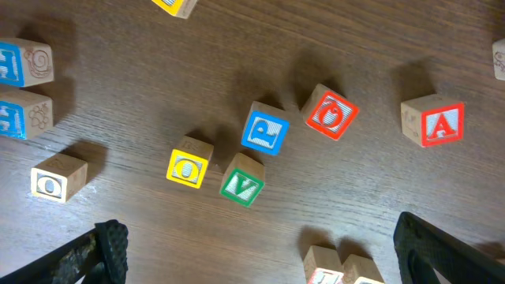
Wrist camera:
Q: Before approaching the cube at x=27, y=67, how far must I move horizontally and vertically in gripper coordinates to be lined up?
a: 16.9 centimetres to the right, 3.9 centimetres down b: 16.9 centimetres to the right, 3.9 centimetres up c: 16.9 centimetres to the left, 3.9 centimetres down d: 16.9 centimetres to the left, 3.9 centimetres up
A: d: 16.9 centimetres to the left, 3.9 centimetres up
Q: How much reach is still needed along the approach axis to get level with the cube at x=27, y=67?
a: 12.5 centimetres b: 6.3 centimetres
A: a: 12.5 centimetres
